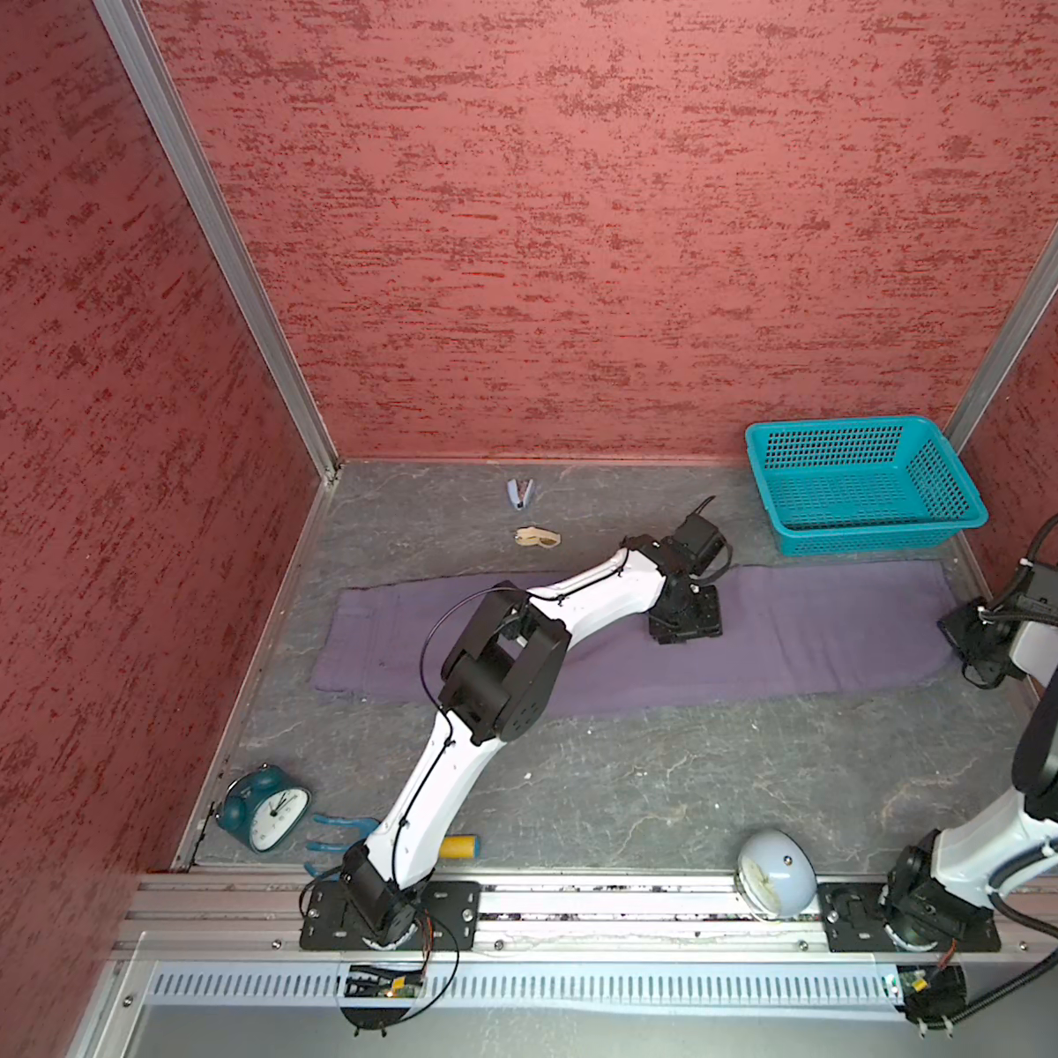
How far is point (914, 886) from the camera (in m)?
0.677
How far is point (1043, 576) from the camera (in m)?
0.759
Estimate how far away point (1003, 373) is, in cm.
107.9
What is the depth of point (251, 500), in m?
1.002
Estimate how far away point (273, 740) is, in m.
0.894
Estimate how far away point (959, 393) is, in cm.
115.1
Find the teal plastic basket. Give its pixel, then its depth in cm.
(862, 481), 121.4 cm
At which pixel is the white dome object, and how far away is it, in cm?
(773, 868), 71.6 cm
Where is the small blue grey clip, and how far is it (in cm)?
(517, 490), 117.1 cm
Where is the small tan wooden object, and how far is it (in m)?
(530, 535), 1.104 m
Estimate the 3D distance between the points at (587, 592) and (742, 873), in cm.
40.4
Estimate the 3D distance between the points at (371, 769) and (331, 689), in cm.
13.2
